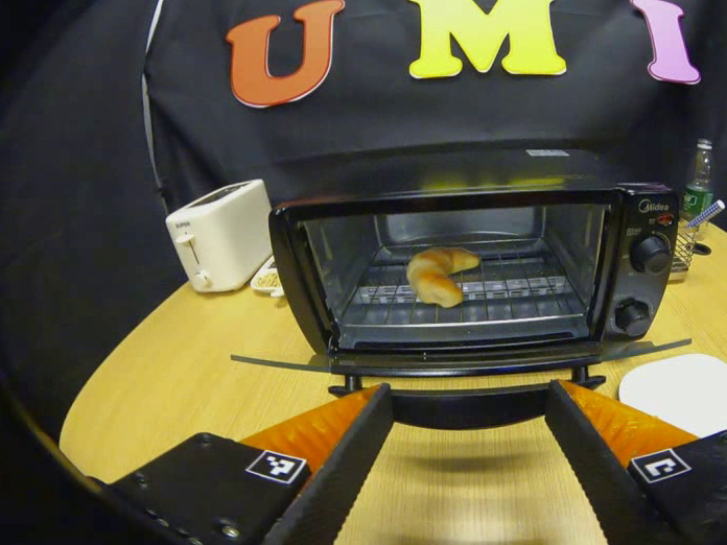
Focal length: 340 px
- How far is it from the black electric oven at x=478, y=209 over to the white toaster at x=219, y=219 (centimetres)? Leave out the unit.
= 40.9
- Between the bottle at x=698, y=178 and the black electric oven at x=478, y=209, which is nearer the lens?
= black electric oven
- Distance of the croissant at x=437, y=271 from the lens (centimetres)? Leave out the unit.
= 29.1
- Let me check the distance from the croissant at x=437, y=271 to the bottle at x=698, y=178. Answer in centimetres. Leave out the unit.
= 48.7
- In three-dimensional space, how far apart are the spot at x=401, y=155 and the bare white plate at x=693, y=392 (centimetres)? Leave out the unit.
= 62.3
- At what distance from the camera does the white toaster at x=219, y=219 appear (centimetres)? Leave out the unit.
= 47.4
- Does the spot at x=401, y=155 appear deeper in the image than the bare white plate at x=693, y=392? Yes or no?
= yes
